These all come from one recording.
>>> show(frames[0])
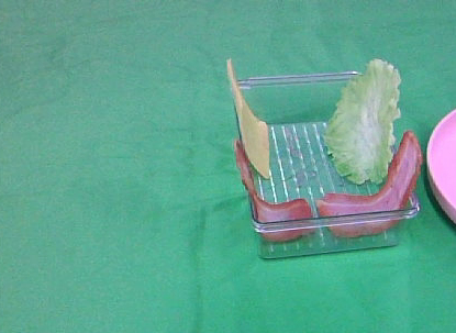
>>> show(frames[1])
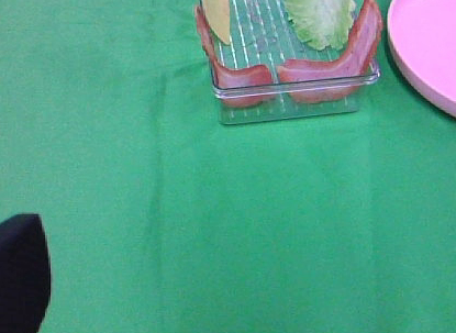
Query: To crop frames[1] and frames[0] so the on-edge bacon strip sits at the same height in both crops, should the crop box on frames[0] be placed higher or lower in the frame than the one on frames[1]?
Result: lower
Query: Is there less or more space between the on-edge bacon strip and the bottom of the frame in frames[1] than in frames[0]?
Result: more
